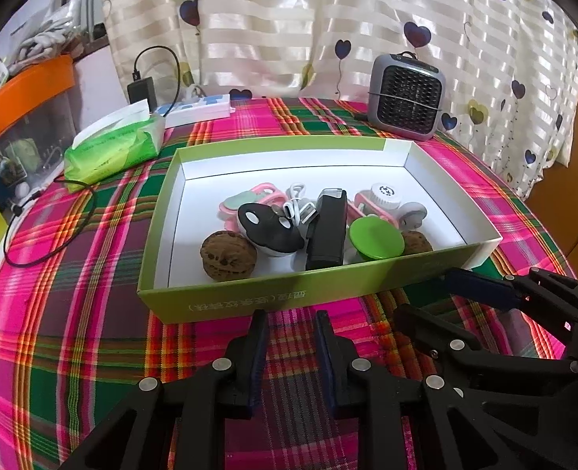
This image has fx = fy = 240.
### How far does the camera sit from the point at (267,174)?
roughly 22.3 centimeters

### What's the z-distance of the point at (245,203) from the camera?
roughly 15.9 centimeters

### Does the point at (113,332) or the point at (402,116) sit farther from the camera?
the point at (402,116)

